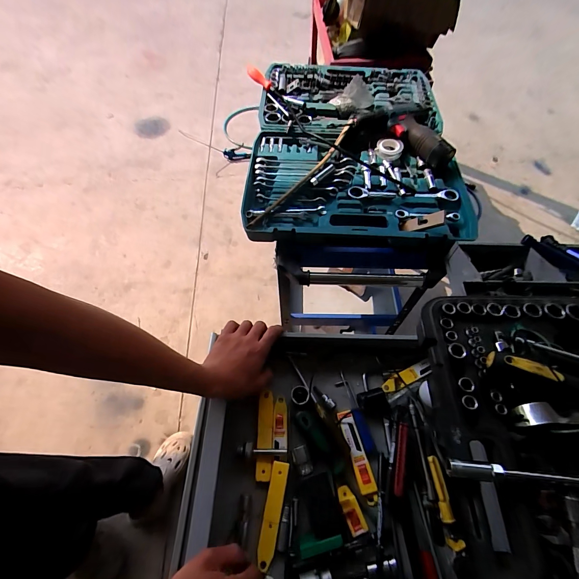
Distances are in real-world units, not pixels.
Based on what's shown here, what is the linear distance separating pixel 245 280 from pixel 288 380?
91.3 centimetres

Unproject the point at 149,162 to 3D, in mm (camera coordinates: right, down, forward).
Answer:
(-785, -708, 1704)

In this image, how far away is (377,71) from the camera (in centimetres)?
85.6

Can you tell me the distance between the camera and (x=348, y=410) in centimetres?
49.3

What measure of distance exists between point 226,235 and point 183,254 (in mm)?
221

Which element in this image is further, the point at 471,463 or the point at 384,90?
the point at 384,90

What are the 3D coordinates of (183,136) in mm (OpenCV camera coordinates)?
(-606, -871, 1739)

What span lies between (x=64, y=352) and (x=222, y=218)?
4.527 ft

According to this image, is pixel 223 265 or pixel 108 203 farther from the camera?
pixel 108 203

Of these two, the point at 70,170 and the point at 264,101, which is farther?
the point at 70,170

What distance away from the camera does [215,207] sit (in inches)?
63.33

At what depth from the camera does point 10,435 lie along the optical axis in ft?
3.576

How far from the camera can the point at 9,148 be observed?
1.792 meters

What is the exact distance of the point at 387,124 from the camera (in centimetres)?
69.5

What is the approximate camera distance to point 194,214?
1.603m

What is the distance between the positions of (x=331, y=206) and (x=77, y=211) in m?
1.564

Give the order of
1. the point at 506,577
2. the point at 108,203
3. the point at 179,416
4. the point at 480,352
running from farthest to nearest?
1. the point at 108,203
2. the point at 179,416
3. the point at 480,352
4. the point at 506,577

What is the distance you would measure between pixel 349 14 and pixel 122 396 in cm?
151.7

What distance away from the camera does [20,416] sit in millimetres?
1101

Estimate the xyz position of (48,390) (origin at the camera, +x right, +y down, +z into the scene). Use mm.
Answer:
(-865, 361, 1095)

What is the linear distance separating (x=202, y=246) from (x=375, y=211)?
100.4 centimetres

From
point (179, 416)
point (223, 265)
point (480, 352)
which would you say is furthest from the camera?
point (223, 265)

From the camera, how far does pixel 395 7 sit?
806 mm
